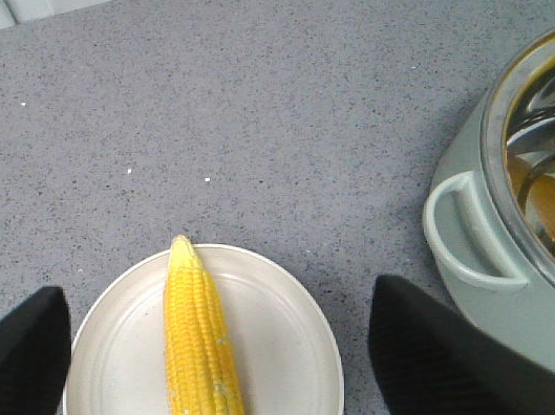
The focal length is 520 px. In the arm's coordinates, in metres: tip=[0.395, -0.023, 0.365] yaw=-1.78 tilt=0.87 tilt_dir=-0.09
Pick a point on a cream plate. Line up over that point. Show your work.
Cream plate: at (287, 357)
Spot straight below the gripper: (258, 413)
Error right in the picture ≈ 0.023 m
Error up in the picture ≈ 0.037 m
Picture right, in the arm's axes = (cos(yaw), sin(yaw)) = (cos(-1.78), sin(-1.78)) = (-0.208, -0.978)
Picture up, in the arm's axes = (-sin(yaw), cos(yaw)) = (0.978, -0.208)
Move = error right * picture right + error up * picture up = 0.023 * (-0.208, -0.978) + 0.037 * (0.978, -0.208) = (0.031, -0.030) m
New position = tip + move = (0.395, -0.023) + (0.031, -0.030) = (0.426, -0.053) m
Length of the move = sqrt(0.031^2 + (-0.030)^2) = 0.043 m
Lined up already (within 0.02 m)? 0.043 >= 0.02, so no
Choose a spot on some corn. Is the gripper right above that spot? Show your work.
Corn: at (204, 387)
Spot straight below the gripper: (258, 413)
Error right in the picture ≈ -0.033 m
Error up in the picture ≈ 0.012 m
Picture right, in the arm's axes = (cos(yaw), sin(yaw)) = (cos(-1.78), sin(-1.78)) = (-0.208, -0.978)
Picture up, in the arm's axes = (-sin(yaw), cos(yaw)) = (0.978, -0.208)
Move = error right * picture right + error up * picture up = -0.033 * (-0.208, -0.978) + 0.012 * (0.978, -0.208) = (0.019, 0.030) m
New position = tip + move = (0.395, -0.023) + (0.019, 0.030) = (0.414, 0.007) m
Length of the move = sqrt(0.019^2 + 0.030^2) = 0.036 m
Lined up (within 0.02 m)? 0.036 >= 0.02, so no
